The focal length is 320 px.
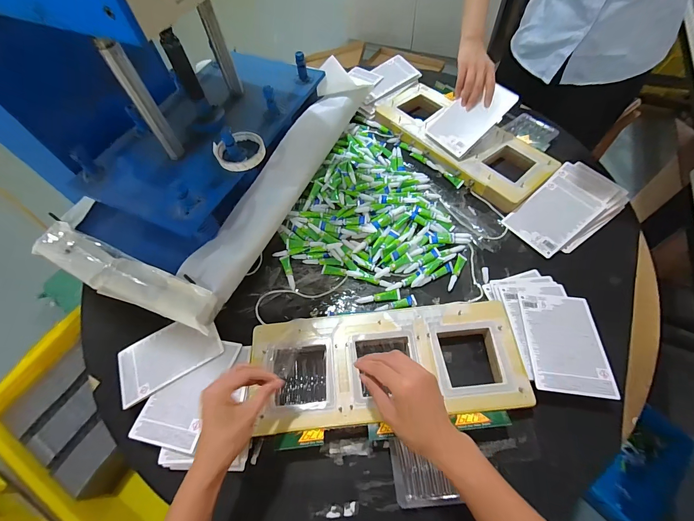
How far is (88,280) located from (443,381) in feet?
2.10

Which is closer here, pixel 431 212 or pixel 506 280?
pixel 506 280

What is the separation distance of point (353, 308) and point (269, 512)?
32.5 centimetres

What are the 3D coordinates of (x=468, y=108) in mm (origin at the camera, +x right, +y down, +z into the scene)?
(272, -340, 716)

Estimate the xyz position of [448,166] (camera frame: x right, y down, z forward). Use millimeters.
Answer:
(232, -216, 732)

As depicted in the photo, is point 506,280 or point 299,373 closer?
point 299,373

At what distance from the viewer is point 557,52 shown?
2.485 ft

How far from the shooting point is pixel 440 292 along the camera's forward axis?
0.60m

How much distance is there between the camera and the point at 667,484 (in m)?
1.02

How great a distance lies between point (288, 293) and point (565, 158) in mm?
668

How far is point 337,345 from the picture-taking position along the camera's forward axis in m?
0.53

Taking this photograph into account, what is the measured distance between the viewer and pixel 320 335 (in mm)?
537

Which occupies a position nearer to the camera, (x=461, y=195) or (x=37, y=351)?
(x=461, y=195)

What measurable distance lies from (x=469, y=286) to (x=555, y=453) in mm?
290

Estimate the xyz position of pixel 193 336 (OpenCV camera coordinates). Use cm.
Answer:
(-27.6, 13.6, 57.4)

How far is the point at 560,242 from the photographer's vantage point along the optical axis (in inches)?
24.50

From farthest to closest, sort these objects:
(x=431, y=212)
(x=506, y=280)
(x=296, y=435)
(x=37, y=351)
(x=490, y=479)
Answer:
(x=37, y=351) → (x=431, y=212) → (x=506, y=280) → (x=296, y=435) → (x=490, y=479)

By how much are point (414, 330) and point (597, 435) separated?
12.49 inches

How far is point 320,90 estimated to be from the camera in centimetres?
75.4

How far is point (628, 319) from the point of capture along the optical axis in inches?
22.20

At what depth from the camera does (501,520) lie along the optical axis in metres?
0.30

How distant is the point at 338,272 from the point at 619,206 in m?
0.58

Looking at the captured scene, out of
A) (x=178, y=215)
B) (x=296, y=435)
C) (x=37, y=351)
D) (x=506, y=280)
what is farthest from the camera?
(x=37, y=351)
